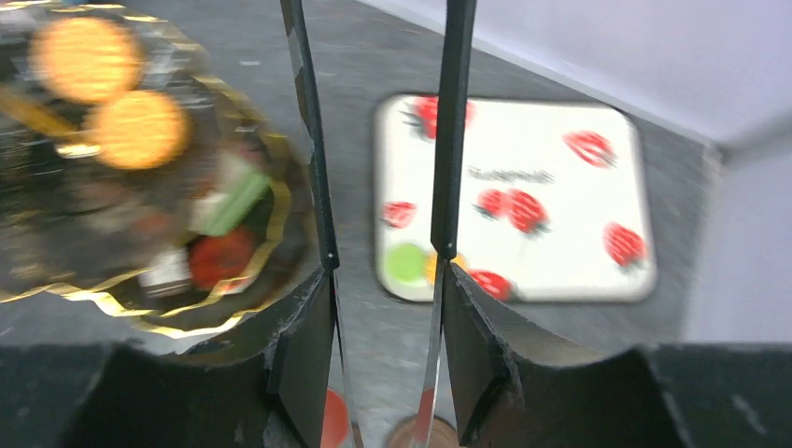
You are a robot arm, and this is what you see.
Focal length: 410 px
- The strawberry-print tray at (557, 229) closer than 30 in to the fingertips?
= yes
